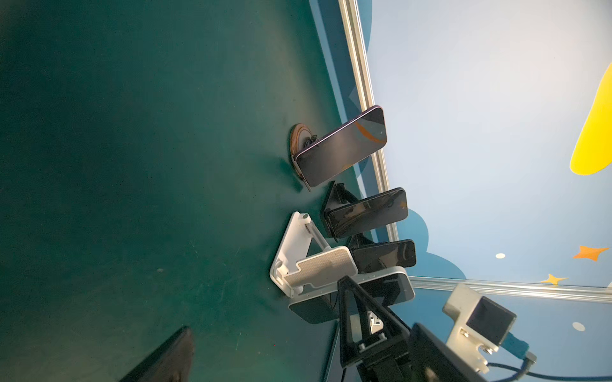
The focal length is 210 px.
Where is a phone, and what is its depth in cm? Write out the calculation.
Position in the image: (360, 137)
Opposite edges: (300, 174), (384, 122)
Size in the image = √((384 - 300)² + (174 - 122)²) = 99 px
Real size ≈ 14.3 cm
Distance from the camera = focal length · real size / size in the image = 210 · 14.3 / 99 = 30.3 cm
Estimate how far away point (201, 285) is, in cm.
19.1
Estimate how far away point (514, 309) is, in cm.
73.1
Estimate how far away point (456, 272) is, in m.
0.812
